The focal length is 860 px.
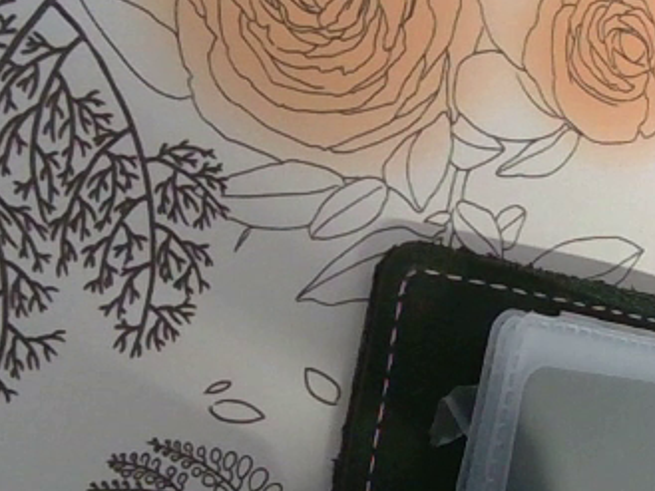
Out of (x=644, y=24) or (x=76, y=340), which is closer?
(x=76, y=340)

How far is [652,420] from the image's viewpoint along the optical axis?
103mm

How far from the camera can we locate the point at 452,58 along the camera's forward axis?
10.7cm

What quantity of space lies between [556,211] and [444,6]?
3.0 cm

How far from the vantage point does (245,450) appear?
9.8cm

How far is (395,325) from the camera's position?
0.101 meters

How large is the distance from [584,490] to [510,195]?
0.038 m

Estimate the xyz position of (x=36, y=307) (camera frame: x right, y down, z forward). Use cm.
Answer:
(-2.9, 0.6, 9.1)

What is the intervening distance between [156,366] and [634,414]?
0.056 meters

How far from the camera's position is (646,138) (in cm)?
11.8

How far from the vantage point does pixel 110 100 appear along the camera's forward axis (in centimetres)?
9.3

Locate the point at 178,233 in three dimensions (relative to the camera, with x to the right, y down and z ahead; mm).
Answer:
(-16, -1, 96)

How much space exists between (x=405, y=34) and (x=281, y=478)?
5.5 cm

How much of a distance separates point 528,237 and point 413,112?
0.074 ft

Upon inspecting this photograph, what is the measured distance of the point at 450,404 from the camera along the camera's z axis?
10.1 centimetres

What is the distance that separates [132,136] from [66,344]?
2.3 cm

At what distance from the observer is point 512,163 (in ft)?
0.361

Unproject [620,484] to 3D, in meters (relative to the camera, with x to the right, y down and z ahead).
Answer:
(0.036, 0.029, 0.102)

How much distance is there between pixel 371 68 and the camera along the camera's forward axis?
104 mm
